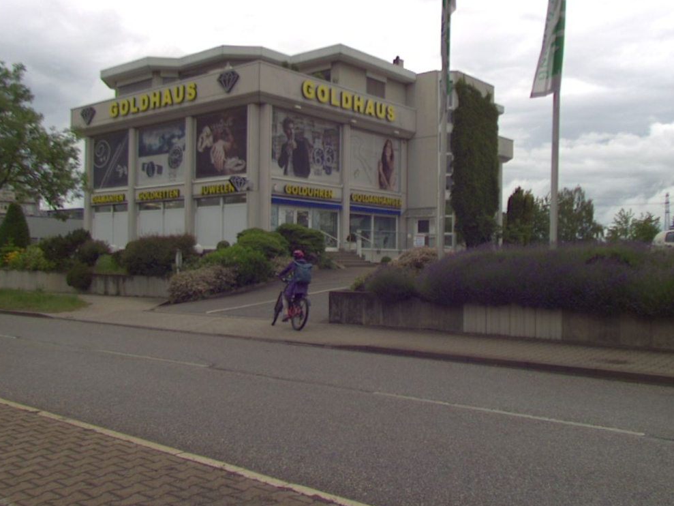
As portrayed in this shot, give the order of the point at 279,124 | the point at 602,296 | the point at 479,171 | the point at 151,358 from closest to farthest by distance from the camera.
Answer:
the point at 151,358 < the point at 602,296 < the point at 279,124 < the point at 479,171

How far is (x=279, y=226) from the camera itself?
34217 millimetres

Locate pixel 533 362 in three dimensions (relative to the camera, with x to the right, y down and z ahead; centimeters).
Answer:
(289, 156, 1001)

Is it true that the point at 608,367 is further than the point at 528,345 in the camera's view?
No

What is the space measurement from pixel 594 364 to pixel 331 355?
13.7 ft

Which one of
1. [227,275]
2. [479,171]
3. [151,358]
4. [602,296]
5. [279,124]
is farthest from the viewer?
[479,171]

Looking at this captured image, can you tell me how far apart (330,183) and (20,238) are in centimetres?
1974

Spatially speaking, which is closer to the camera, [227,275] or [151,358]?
[151,358]

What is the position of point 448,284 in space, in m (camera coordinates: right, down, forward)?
(2.14, 0.58, 13.10)

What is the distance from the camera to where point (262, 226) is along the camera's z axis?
32926 millimetres

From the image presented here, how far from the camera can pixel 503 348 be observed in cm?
1156

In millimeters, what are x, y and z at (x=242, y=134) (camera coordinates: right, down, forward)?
(-4735, -5742, 33741)

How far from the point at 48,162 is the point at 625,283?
22.5 metres

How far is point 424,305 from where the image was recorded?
13773mm

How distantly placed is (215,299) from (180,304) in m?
1.15

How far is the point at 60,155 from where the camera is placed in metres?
24.6

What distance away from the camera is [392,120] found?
4017cm

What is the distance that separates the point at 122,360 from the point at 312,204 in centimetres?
2544

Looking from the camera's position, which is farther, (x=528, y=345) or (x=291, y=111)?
(x=291, y=111)

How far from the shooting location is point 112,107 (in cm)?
3966

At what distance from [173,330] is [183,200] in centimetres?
2148

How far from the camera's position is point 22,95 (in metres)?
24.1

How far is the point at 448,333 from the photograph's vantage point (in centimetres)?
1334
